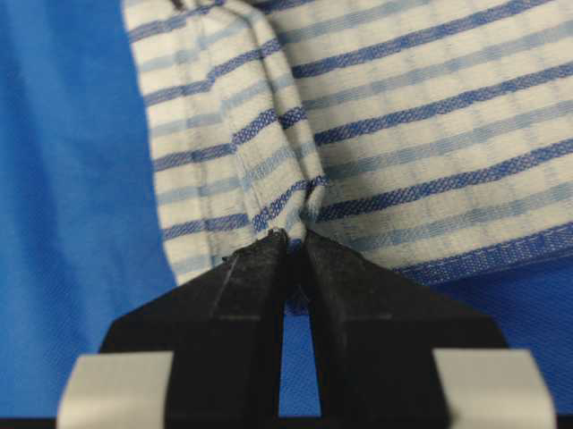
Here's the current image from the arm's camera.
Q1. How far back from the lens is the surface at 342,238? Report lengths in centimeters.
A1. Approximately 19.7 cm.

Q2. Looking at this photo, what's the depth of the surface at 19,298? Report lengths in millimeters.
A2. The surface at 19,298 sits about 230 mm away.

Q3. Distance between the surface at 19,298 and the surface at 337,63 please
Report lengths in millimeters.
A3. My estimate is 153 mm.

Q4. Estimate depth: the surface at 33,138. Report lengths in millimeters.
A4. Depth: 240 mm.

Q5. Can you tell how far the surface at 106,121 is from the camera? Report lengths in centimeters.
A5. Around 23.5 cm.

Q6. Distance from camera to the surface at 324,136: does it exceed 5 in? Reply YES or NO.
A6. YES

